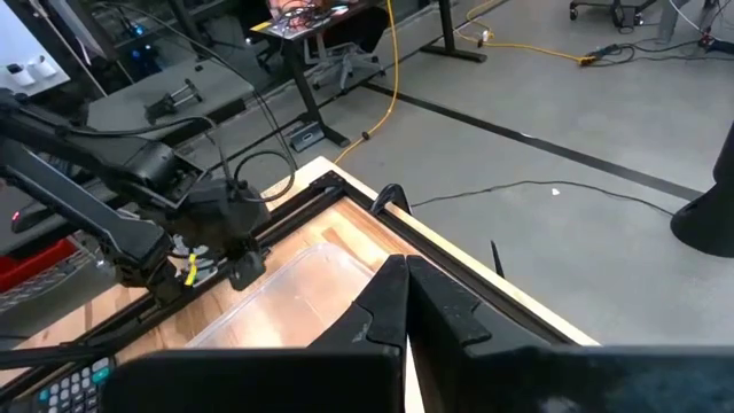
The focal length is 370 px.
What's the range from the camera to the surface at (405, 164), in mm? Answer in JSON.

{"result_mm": 2349}

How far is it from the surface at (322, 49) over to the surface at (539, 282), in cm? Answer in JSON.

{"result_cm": 243.2}

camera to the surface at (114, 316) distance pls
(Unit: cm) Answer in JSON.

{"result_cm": 66.5}

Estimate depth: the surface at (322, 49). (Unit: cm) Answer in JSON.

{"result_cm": 300.7}

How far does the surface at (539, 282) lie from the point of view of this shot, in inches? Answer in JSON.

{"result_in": 59.1}

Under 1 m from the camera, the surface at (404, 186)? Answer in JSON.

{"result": false}

